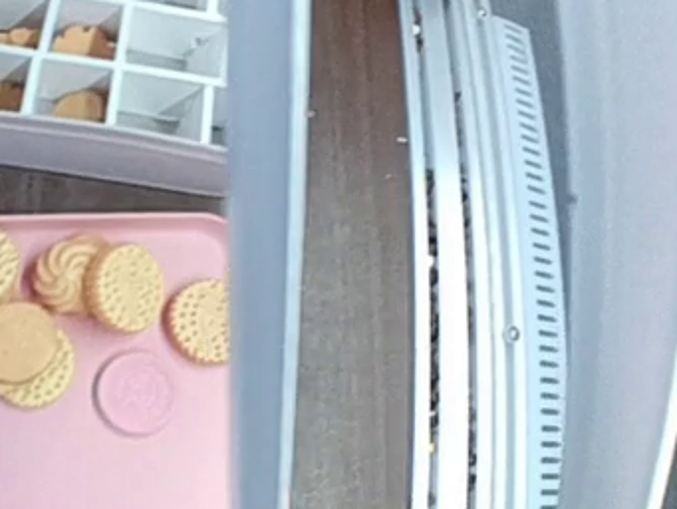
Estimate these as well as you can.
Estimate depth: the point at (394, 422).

39.7 centimeters

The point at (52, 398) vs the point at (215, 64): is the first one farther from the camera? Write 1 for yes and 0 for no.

0

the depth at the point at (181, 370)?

35.1 centimeters

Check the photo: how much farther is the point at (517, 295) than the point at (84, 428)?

14.2 centimeters

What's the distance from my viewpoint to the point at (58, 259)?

32.1 centimeters

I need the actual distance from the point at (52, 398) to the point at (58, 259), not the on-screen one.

7.2 centimeters

